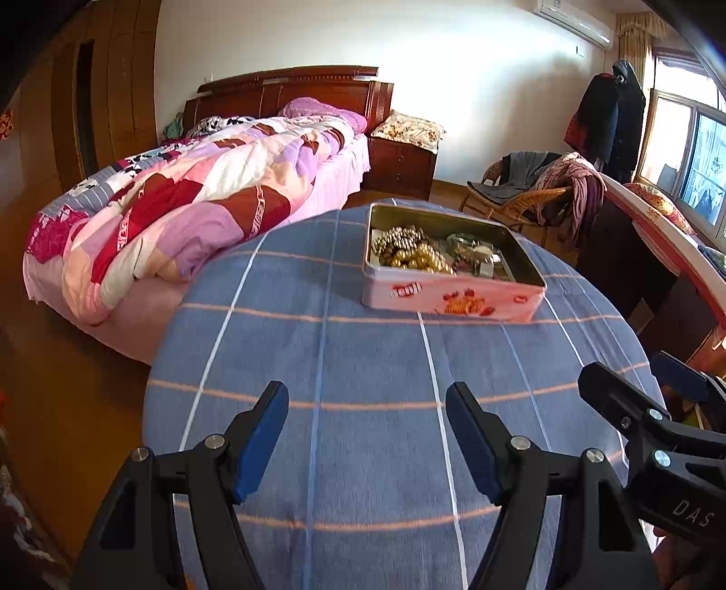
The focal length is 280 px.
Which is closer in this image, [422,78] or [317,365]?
[317,365]

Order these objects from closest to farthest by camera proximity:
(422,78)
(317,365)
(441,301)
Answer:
(317,365), (441,301), (422,78)

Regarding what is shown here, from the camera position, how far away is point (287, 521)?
126mm

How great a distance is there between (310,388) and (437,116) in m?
2.51

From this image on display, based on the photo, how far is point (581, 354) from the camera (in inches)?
9.67

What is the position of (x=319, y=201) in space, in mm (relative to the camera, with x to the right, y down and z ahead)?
(-185, -439, 1029)

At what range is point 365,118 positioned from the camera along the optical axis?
1.72 m

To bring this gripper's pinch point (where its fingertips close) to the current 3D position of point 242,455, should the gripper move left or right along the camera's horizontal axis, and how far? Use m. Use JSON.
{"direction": "left", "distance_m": 0.035}

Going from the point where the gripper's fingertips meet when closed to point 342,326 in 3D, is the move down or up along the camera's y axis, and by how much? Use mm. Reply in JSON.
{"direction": "up", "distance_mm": 23}

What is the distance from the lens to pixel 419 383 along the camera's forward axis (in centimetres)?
21.5

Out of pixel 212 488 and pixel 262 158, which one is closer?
pixel 212 488

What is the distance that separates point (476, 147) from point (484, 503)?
2.63 m

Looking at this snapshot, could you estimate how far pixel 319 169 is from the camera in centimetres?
105.5

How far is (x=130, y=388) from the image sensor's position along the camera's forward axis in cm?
67.9

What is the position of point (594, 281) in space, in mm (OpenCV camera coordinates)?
(1334, -185, 1218)

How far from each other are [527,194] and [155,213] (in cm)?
130.9

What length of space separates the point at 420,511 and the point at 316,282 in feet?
0.76

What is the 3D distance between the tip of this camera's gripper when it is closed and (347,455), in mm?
70

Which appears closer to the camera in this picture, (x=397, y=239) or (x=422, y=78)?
(x=397, y=239)

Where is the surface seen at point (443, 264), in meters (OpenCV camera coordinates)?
(0.080, -0.050, 0.278)

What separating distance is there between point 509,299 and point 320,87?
93.25 inches

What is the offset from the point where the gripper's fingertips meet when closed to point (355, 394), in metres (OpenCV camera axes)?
(-0.007, 0.026, 0.073)

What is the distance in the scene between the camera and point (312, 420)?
0.601 ft

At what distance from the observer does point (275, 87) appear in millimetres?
1709

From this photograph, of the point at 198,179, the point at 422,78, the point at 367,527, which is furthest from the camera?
the point at 422,78

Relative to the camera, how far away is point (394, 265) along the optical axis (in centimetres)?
29.7

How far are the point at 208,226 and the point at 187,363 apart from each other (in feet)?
1.31
